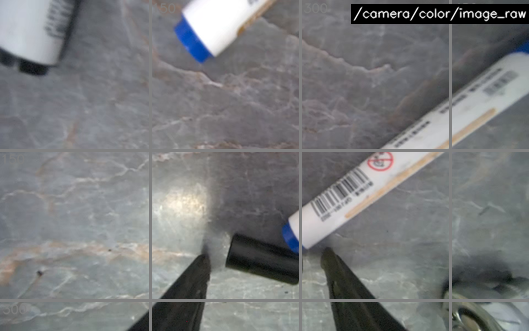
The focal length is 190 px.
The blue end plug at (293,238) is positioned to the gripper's right.
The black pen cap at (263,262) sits one centimetre from the gripper's fingertips.
